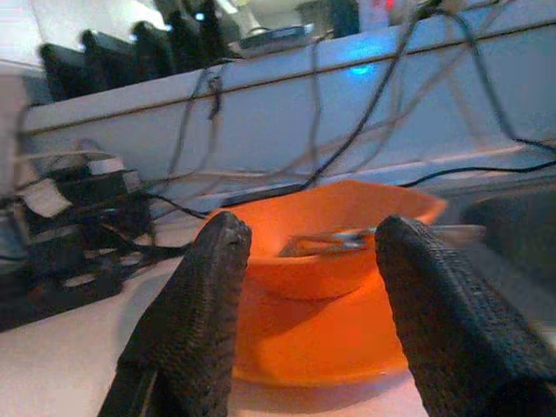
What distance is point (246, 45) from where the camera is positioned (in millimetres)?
475

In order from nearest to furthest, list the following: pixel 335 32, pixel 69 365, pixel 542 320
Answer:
pixel 542 320, pixel 69 365, pixel 335 32

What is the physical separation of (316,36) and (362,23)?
0.334 feet

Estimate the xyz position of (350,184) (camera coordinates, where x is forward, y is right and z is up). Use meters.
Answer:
(0.360, 0.074, 0.030)

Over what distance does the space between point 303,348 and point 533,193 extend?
0.403 meters

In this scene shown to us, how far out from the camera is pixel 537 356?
5.5 cm

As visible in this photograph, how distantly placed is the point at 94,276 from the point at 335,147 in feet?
1.205

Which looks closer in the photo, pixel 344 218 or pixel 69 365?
pixel 69 365

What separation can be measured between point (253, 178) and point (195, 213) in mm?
109

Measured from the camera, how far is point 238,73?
517 millimetres

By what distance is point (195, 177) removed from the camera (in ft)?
1.925

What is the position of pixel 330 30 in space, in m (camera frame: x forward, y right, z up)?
(0.548, 0.082, 0.290)

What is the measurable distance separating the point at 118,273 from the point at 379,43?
442 mm

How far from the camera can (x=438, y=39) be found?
0.466 metres

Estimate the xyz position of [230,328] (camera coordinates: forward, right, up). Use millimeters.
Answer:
(79, -11, -26)

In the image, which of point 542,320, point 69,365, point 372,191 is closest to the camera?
point 542,320

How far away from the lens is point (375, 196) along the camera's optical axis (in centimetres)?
33.0

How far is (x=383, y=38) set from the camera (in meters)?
0.473

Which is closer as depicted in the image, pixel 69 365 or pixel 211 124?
pixel 69 365

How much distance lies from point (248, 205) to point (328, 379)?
0.215 metres

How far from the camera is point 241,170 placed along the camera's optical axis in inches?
22.55

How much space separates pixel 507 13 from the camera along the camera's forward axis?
0.446 metres
